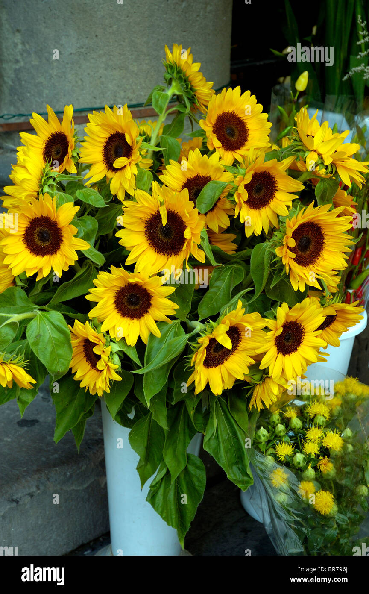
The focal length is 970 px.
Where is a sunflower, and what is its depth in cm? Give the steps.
Location: (112, 149)
Endpoints: (106, 106), (120, 199)
Span in the image = sqrt((120 - 106)^2 + (199 - 106)^2) = 94 px
Physical span: about 13.7 cm
Depth = focal length * physical span / span in the image = 970 * 13.7 / 94 = 141.4 cm
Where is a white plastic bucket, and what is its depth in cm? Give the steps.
Location: (132, 500)
Endpoints: (103, 400), (147, 554)
Span in the image = sqrt((147 - 103)^2 + (554 - 400)^2) = 160 px
Physical span: about 28.9 cm
Depth = focal length * physical span / span in the image = 970 * 28.9 / 160 = 175.2 cm
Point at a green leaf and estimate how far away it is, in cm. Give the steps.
Location: (177, 493)
Endpoints: (169, 525), (191, 454)
Span in the image = sqrt((191 - 169)^2 + (525 - 454)^2) = 74 px
Physical span: about 12.1 cm
Depth = focal length * physical span / span in the image = 970 * 12.1 / 74 = 158.6 cm
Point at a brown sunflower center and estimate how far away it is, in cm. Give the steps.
Location: (165, 233)
Endpoints: (155, 213), (176, 255)
Span in the image = sqrt((176 - 155)^2 + (255 - 213)^2) = 47 px
Physical span: about 6.6 cm
Depth = focal length * physical span / span in the image = 970 * 6.6 / 47 = 136.2 cm
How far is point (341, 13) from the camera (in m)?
2.199
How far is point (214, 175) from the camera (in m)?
1.397
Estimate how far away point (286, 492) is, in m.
1.559
